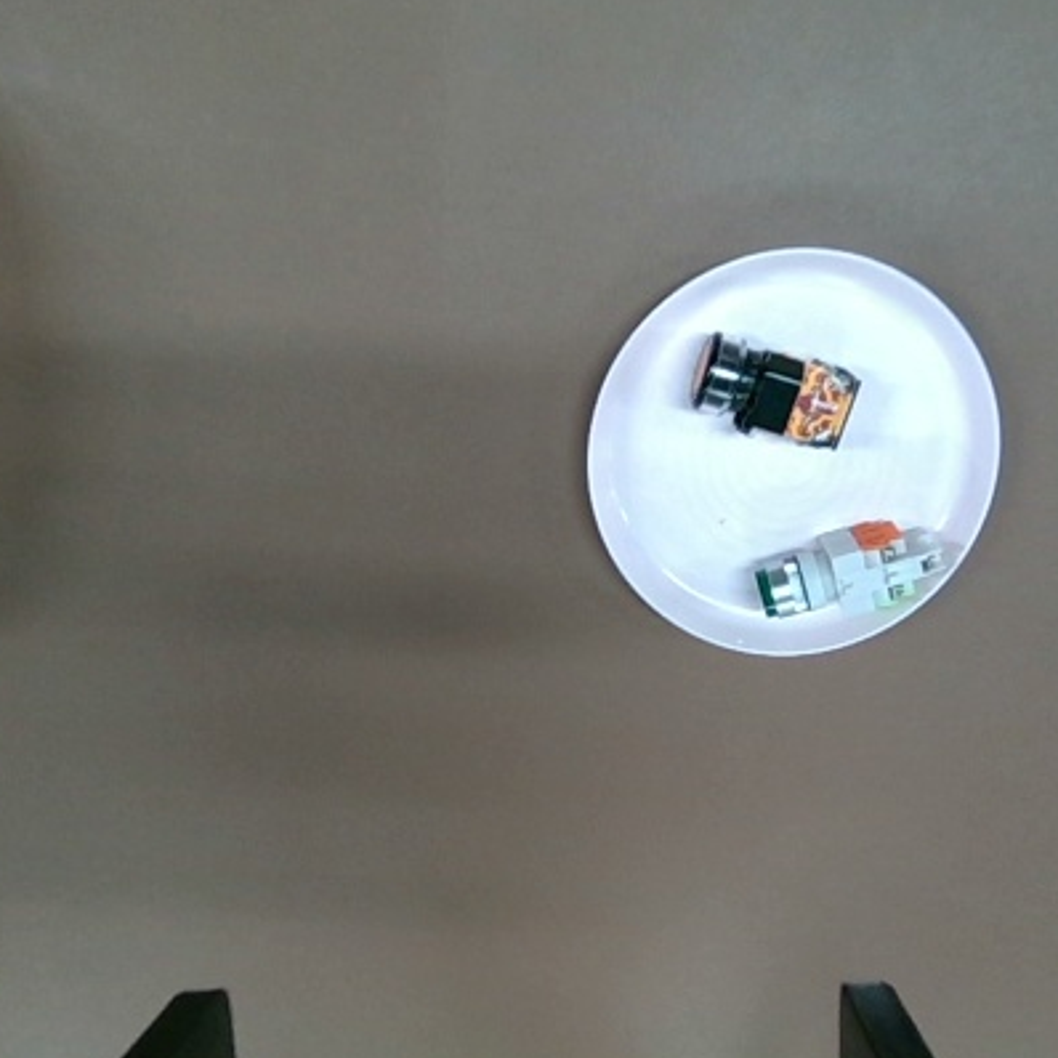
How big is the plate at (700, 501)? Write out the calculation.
Real size ≈ 17.6 cm
Opposite edges: (588, 451), (998, 451)
Size in the image = 998 - 588 = 410 px
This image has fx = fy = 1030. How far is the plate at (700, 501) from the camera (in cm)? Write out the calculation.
Depth = focal length · real size / size in the image = 1030 · 17.6 / 410 = 44.2 cm
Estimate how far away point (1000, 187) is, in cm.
42.2
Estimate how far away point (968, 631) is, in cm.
48.7
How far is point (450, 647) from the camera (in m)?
0.504
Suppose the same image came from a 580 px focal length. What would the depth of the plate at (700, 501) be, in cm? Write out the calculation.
Depth = focal length · real size / size in the image = 580 · 17.6 / 410 = 24.9 cm
